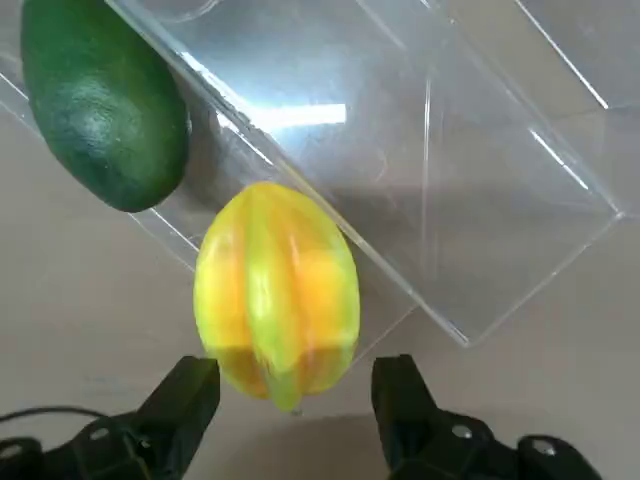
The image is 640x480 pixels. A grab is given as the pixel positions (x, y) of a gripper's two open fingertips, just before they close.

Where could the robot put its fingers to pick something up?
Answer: [[180, 291], [377, 292]]

